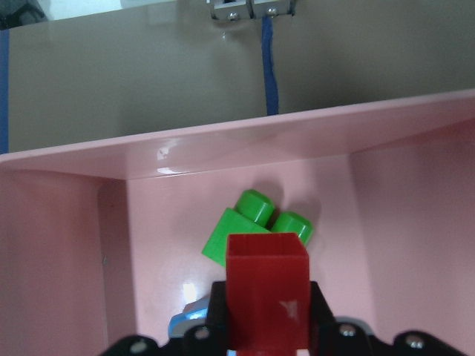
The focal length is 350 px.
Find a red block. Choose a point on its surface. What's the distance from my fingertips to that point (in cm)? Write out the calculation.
Where the fingertips would meet: pixel (264, 302), depth ≈ 16.0 cm
Red block: pixel (268, 278), depth ≈ 13.0 cm
Ahead = object depth − fingertip depth = 13.0 − 16.0 = -3.0 cm
Right of the fingertips ≈ -0.1 cm
Down from the fingertips ≈ -2.0 cm
Distance = √(ahead² + right² + down²) = √((-3.0)² + (-0.1)² + (-2.0)²) = 3.6 cm
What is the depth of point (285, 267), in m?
0.130
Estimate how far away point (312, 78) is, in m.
0.277
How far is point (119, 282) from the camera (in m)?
0.284
